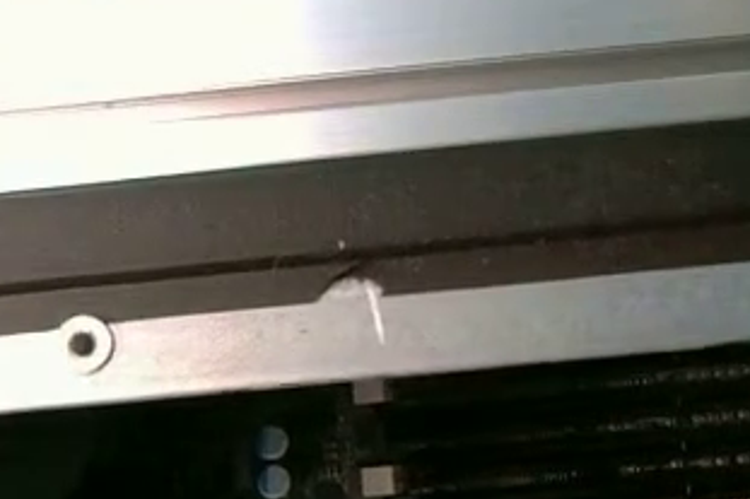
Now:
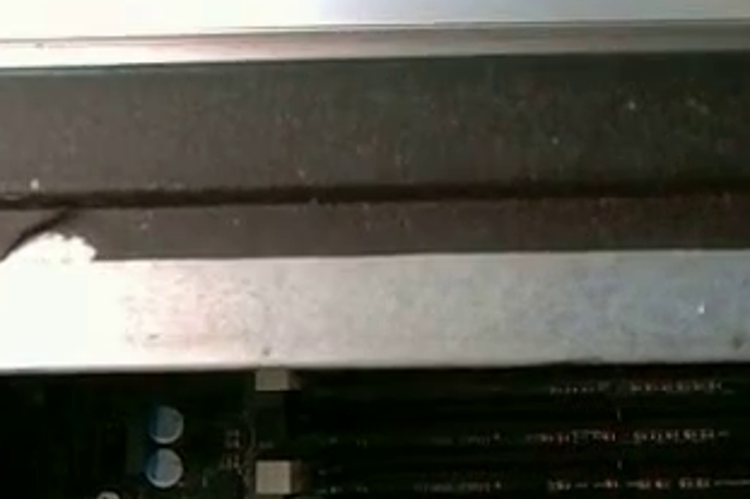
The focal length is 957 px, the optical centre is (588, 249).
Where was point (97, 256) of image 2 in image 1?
[385, 293]
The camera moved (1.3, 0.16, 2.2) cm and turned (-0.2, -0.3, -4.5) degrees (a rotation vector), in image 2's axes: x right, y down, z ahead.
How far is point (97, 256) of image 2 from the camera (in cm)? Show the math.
Match in image 1: (385, 293)
Lens distortion: small
Without the rotation = (385, 293) rotated by (0.2, 0.3, 4.5) degrees = (388, 274)
Parallax in x = 388 - 97 = 291 px
Pixels from centre = 388 - 588 = -200 px
Depth = (focal length · move right - pixels from centre · move ahead) / parallax = (957 · 1.3 - (-200) · 2.2) / 291 = (1244.1 - (-440)) / 291 = 1684.1 / 291 = 5.8 cm
